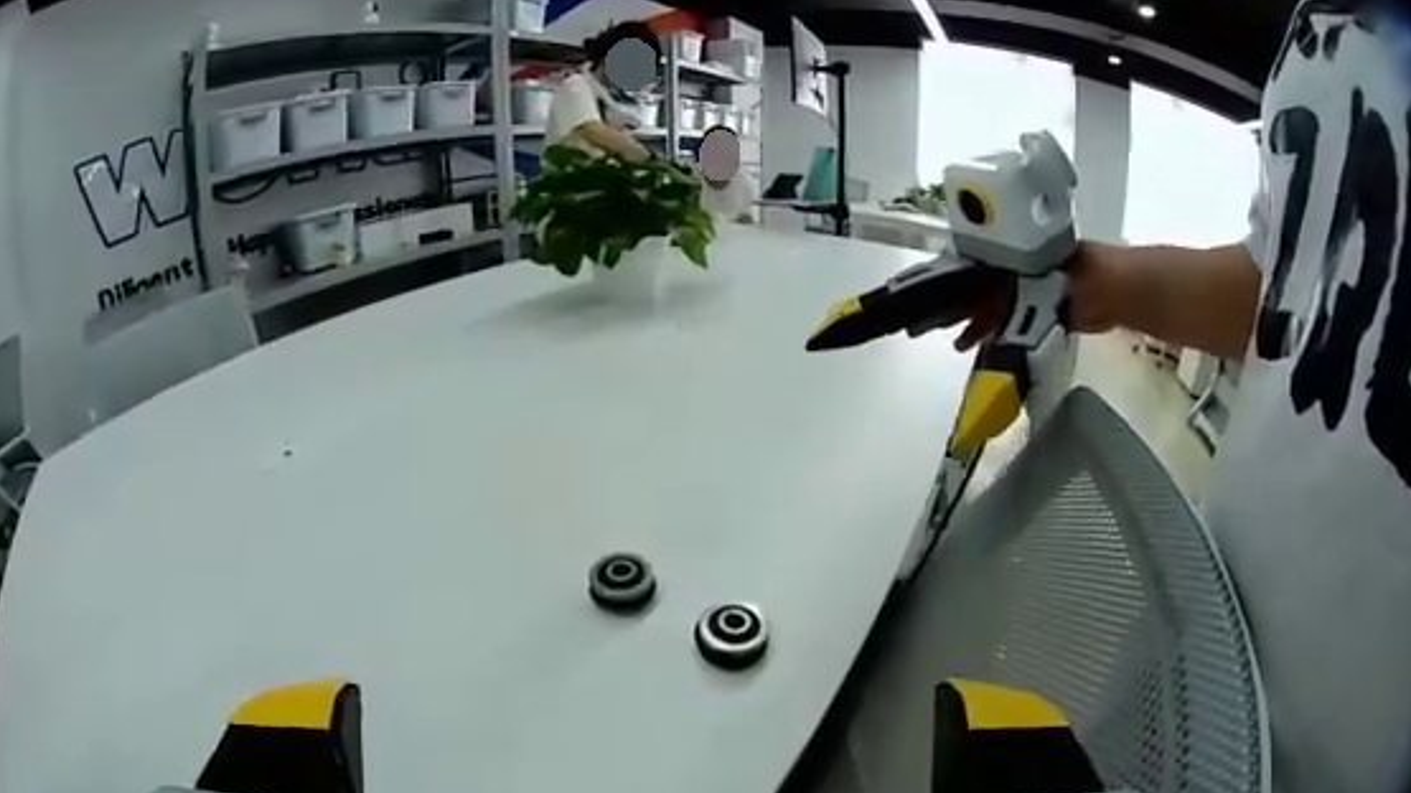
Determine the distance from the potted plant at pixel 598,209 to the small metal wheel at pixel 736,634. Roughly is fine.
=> ~76 cm.
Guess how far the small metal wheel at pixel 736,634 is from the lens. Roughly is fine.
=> ~30 cm.
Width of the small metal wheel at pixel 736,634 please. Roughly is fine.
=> ~4 cm.
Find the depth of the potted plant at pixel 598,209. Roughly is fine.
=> ~84 cm.
